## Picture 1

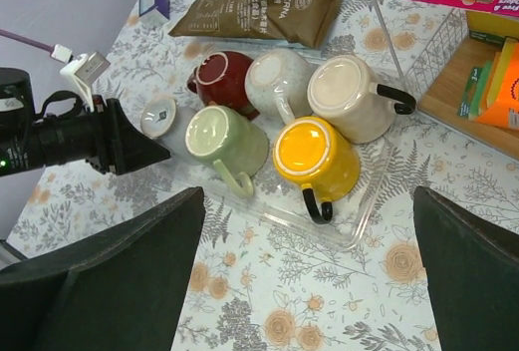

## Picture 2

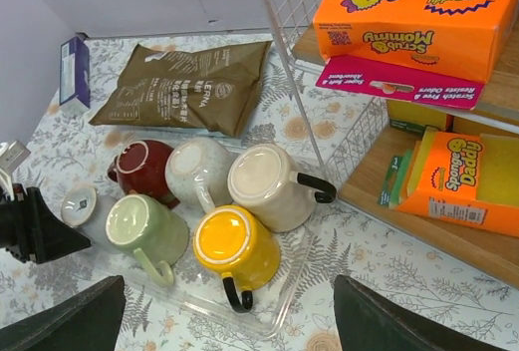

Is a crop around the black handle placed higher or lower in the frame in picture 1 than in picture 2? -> Higher
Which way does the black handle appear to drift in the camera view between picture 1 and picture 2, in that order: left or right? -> Left
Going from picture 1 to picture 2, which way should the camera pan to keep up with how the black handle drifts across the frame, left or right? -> Left
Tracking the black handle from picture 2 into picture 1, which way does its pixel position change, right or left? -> Right
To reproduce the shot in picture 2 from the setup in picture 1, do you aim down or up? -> Up
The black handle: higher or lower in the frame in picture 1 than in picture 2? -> Higher
